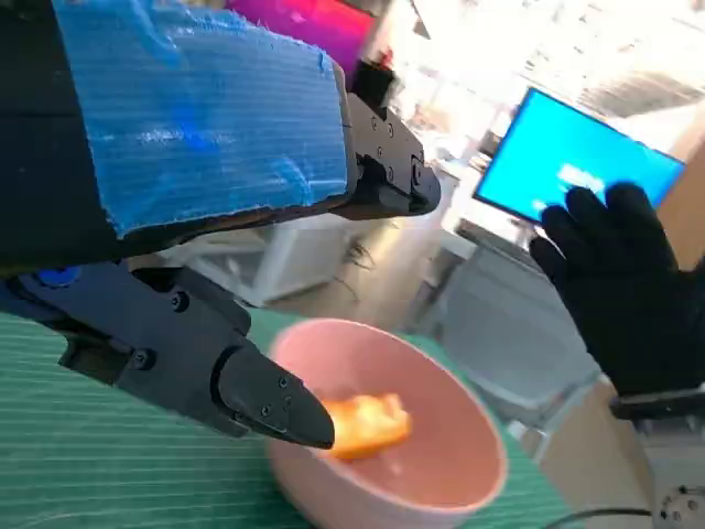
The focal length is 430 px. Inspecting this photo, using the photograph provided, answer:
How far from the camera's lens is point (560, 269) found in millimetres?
320

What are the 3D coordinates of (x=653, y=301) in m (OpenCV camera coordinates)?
(0.197, 0.022, 0.279)

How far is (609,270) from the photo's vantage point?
0.295 m

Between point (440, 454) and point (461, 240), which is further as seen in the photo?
point (461, 240)

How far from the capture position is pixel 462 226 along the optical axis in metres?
1.240

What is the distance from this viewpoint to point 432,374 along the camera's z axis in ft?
1.344

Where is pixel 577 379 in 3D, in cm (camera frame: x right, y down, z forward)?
(57.7, 28.6, 109.1)

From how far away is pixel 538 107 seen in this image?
4.032 feet

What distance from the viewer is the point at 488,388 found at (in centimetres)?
116.8

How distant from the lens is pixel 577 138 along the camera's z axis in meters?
1.237

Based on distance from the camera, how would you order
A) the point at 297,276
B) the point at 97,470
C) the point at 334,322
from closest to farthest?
the point at 97,470
the point at 334,322
the point at 297,276

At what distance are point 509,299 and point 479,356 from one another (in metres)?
0.179

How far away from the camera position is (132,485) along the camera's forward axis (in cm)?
28.3

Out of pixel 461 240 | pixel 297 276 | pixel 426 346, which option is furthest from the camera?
pixel 297 276

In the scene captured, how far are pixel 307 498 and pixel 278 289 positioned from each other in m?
1.309

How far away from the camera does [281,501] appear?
0.320 m

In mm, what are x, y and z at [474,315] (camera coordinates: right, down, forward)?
(324, 127, 1136)

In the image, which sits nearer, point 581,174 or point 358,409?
point 358,409

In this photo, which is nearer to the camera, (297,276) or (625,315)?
(625,315)

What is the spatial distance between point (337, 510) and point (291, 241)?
47.61 inches

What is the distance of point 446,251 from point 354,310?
72.1cm

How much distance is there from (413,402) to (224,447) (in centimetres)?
17.4

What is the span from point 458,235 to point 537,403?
0.495 m
